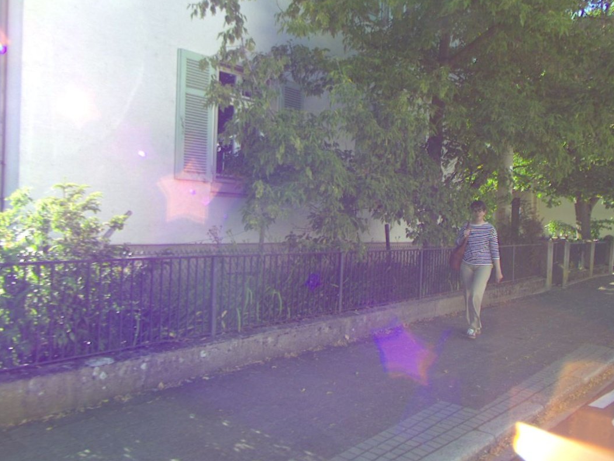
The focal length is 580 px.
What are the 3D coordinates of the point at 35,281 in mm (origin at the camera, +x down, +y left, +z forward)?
(342, 1892, 3860)

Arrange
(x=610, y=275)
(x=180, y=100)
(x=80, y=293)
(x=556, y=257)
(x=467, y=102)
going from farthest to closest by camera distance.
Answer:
(x=610, y=275), (x=556, y=257), (x=467, y=102), (x=180, y=100), (x=80, y=293)

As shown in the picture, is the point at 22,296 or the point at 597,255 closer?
the point at 22,296

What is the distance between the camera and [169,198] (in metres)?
7.82

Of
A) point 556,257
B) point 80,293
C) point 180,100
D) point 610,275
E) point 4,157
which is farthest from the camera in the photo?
point 610,275

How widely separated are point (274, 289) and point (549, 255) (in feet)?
33.0

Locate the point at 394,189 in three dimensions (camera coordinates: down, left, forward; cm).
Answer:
(-51, -111, 767)

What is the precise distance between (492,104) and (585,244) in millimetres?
10700

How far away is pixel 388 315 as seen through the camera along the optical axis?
782 cm

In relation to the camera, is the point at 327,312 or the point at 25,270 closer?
the point at 25,270

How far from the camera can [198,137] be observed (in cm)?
809

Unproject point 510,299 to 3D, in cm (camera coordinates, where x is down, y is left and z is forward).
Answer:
(123, -377, 1137)

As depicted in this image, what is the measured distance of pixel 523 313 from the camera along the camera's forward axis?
976cm

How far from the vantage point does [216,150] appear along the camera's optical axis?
10.2 m

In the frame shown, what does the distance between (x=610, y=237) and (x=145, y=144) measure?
16.9 meters

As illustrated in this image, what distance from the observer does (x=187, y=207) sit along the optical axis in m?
8.10

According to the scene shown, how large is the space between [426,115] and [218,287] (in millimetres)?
3703

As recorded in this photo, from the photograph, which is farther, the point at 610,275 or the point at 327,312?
the point at 610,275

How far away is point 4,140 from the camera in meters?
6.33

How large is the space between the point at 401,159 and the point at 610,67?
2860 millimetres

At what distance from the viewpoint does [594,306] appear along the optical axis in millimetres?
11190

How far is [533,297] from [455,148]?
4.34m

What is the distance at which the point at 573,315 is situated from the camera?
9.90 m
